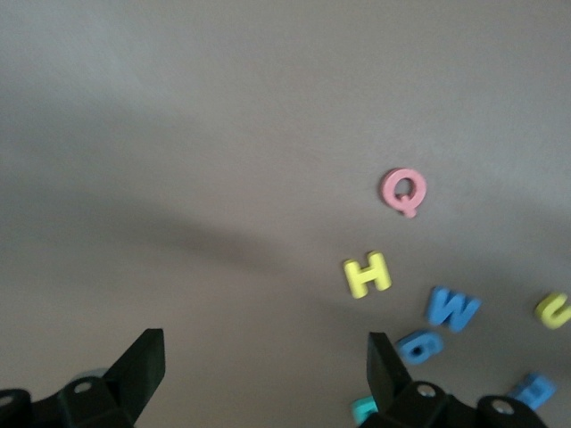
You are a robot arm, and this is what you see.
> Guess how far the brown table near column 178, row 135 is from the lens.
a: 124 cm
b: 57 cm
c: 26 cm
d: 12 cm
c
> quick q: point column 522, row 283 farther from cam than point column 310, row 63?
a: Yes
b: No
a
> How far does point column 450, row 247 lie from the point of view of this shot?
a: 29 cm
b: 14 cm
c: 20 cm
d: 10 cm
a
> Point column 325, row 402 is how far from the camera?
a: 31 cm
b: 21 cm
a
> Please tell me the depth of point column 450, row 280 as seen from the camera.
a: 29 cm
b: 55 cm
a
> What's the 3D distance the brown table near column 178, row 135 to point column 310, row 63?
a: 2 cm
b: 6 cm
c: 3 cm
d: 11 cm
d
> Estimate the true distance between point column 450, row 280 and point column 428, row 135.
a: 8 cm
b: 6 cm
c: 4 cm
d: 12 cm
d
